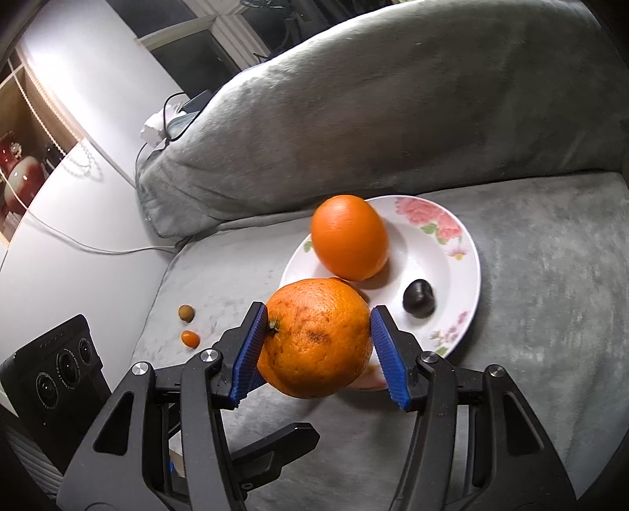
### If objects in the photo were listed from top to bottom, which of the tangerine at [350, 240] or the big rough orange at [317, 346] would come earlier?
The tangerine

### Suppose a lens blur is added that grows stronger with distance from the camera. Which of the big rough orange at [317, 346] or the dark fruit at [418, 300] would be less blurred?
The big rough orange

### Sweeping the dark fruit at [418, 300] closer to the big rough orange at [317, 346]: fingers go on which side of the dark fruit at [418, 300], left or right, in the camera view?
Right

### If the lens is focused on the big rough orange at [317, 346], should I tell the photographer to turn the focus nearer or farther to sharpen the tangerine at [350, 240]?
Farther

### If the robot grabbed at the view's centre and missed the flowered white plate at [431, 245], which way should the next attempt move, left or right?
Right

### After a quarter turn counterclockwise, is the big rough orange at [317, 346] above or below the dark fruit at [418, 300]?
Below

